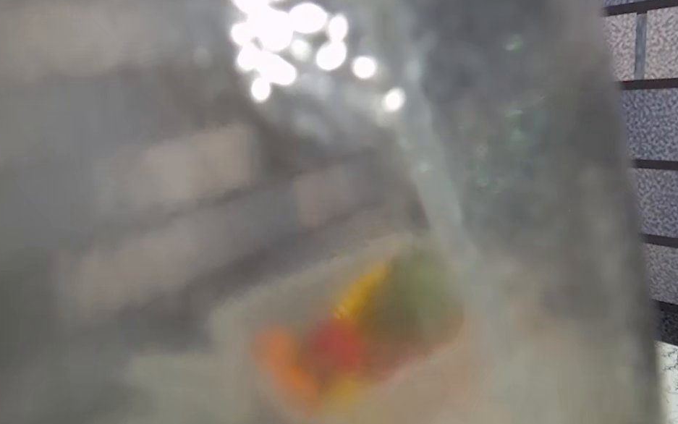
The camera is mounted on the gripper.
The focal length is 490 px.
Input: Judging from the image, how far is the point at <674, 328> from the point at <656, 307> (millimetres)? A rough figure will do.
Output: About 31 mm.
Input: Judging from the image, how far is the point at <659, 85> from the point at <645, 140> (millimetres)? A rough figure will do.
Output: About 63 mm.
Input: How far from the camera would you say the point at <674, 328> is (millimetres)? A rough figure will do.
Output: About 641 mm.
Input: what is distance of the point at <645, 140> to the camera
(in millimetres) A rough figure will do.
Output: About 611 mm.
